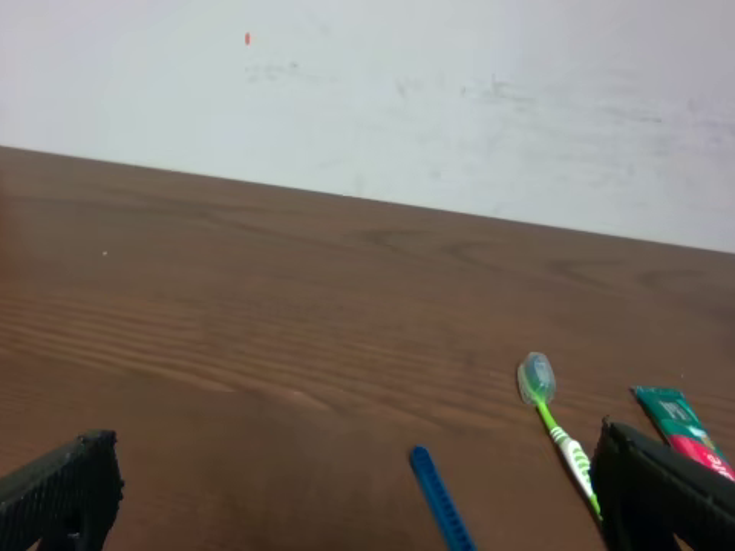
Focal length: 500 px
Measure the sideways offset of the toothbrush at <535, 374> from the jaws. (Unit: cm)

right: 13.0 centimeters

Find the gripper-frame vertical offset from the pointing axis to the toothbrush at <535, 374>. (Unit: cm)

down: 13.9 centimeters

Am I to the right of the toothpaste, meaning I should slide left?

no

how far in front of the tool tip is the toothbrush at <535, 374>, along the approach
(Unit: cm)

around 20.7 centimeters

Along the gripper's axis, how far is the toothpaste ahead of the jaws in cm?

around 19.8 centimeters

